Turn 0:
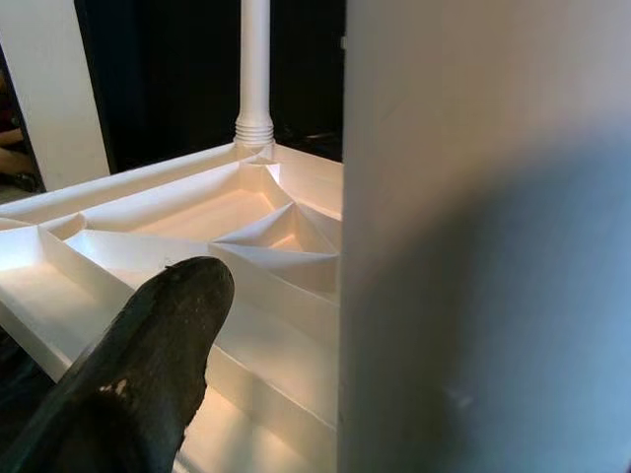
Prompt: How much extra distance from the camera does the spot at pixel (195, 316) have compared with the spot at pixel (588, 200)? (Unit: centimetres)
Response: 3 centimeters

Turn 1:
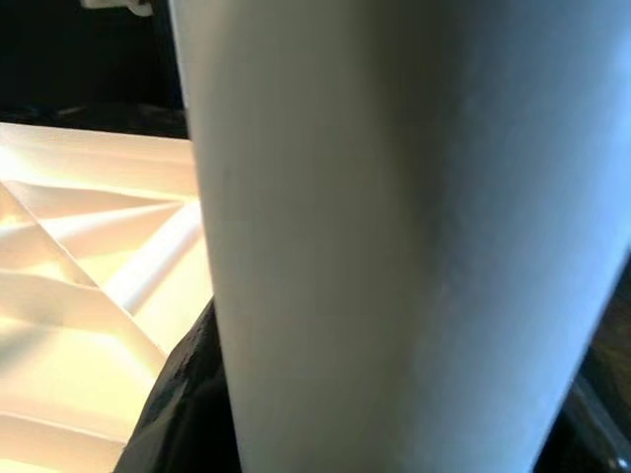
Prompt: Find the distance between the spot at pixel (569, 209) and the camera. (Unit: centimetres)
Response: 5 centimeters

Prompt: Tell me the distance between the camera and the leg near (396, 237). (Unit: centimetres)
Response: 5 centimeters

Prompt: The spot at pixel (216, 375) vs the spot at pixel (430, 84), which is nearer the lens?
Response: the spot at pixel (430, 84)

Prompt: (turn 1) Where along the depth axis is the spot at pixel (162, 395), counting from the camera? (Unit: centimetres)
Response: 6 centimeters

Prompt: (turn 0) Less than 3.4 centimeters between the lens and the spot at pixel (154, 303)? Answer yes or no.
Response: no

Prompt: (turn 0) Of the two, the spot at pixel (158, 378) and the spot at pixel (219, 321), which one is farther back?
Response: the spot at pixel (219, 321)

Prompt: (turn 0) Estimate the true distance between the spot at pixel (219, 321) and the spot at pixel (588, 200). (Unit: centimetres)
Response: 7 centimeters

